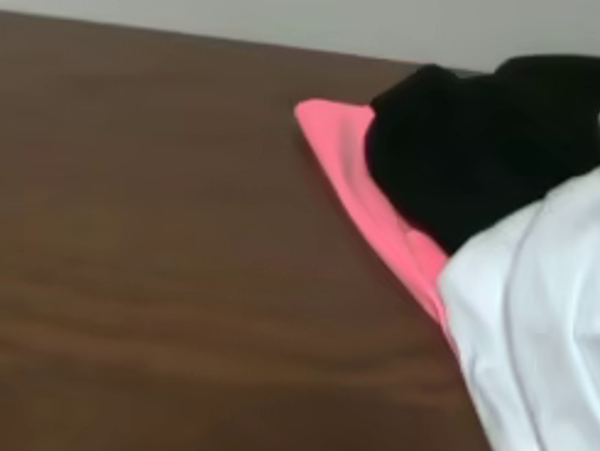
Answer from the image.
1. Let me know whether the spot at (246,349) is farther from the camera than 19 centimetres.
yes
2. Let me know whether the spot at (199,180) is farther from the camera than 30 centimetres.
yes
3. Let me know whether the spot at (182,128) is farther from the camera than 63 centimetres.
no
4. Let me know whether the spot at (530,327) is farther from the camera than 80 centimetres.
no
